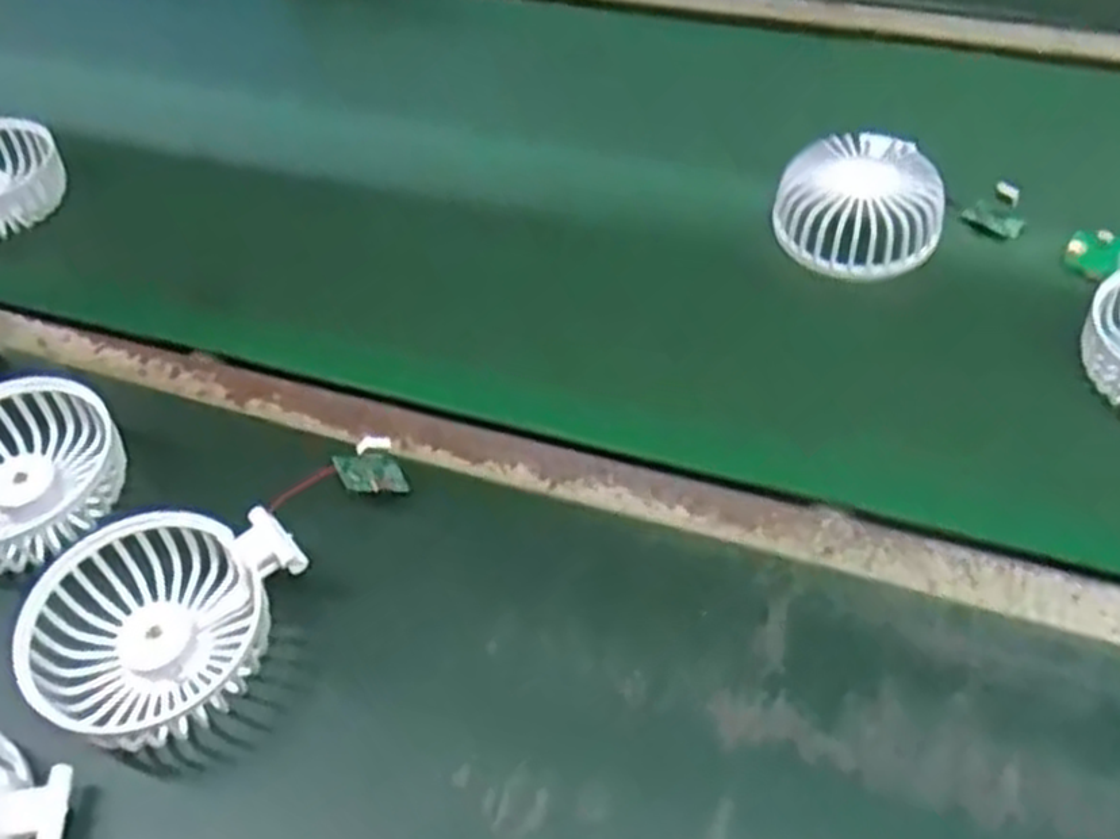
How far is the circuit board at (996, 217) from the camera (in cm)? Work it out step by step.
Opposite edges: (965, 207), (1020, 235)
Real size ≈ 3.4 cm
Size in the image = sqrt((1020 - 965)^2 + (235 - 207)^2) = 62 px
Focal length ≈ 1020 px
Distance from the camera = focal length * real size / size in the image = 1020 * 3.4 / 62 = 55.9 cm
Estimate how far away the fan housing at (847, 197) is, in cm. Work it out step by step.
Opposite edges: (771, 208), (945, 208)
Real size ≈ 9.4 cm
Size in the image = 945 - 771 = 174 px
Distance from the camera = focal length * real size / size in the image = 1020 * 9.4 / 174 = 55.1 cm
